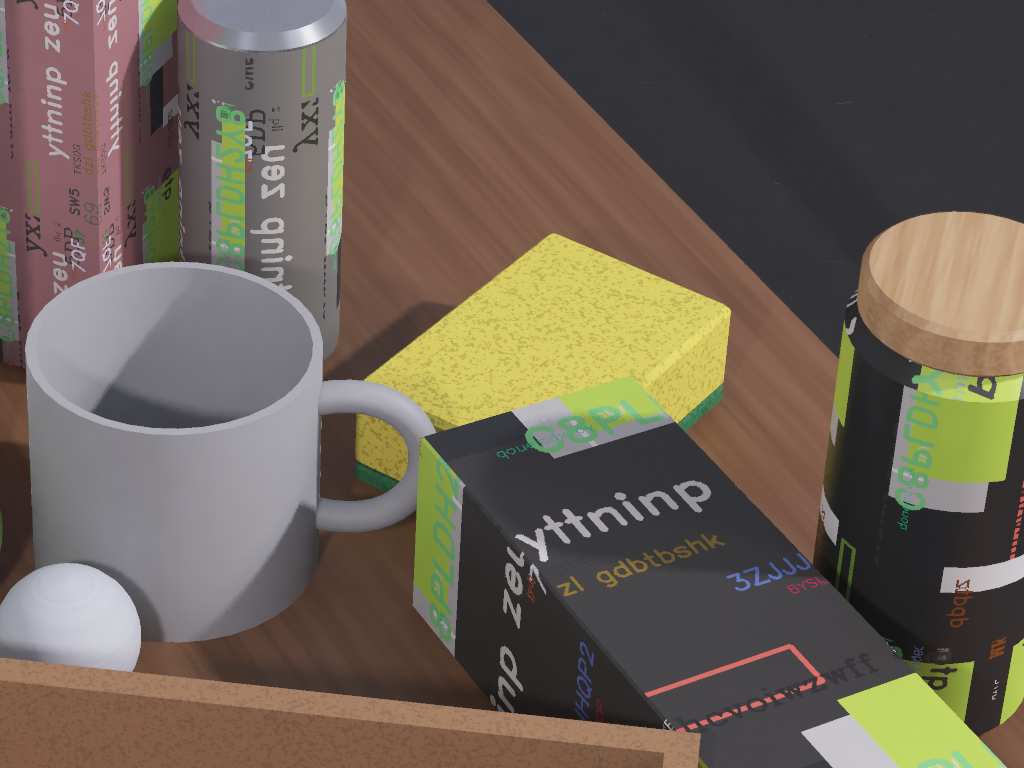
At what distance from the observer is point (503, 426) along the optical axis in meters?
1.023

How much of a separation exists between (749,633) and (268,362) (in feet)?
0.649

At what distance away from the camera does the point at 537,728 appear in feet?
2.962

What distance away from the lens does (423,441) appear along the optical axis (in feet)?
3.334

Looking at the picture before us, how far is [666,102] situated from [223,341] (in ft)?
6.733

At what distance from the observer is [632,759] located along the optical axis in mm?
900

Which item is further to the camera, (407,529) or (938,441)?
(407,529)

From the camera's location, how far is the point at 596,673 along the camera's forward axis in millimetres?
952

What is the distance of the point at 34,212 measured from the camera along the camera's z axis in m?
1.104

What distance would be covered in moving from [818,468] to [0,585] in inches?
10.50

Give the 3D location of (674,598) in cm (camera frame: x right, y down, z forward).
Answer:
(4.5, 6.0, 96.3)

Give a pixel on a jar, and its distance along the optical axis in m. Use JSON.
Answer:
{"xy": [935, 457], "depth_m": 0.948}

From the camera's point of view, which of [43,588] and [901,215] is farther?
[901,215]

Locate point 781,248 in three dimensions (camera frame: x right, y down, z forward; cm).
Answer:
(22.8, -11.4, 291.9)

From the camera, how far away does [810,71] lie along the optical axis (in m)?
3.155

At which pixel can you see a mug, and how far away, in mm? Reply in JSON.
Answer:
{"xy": [197, 491], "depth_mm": 1005}

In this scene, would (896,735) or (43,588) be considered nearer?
(896,735)

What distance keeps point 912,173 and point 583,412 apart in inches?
79.91

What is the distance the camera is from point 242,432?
3.276 feet
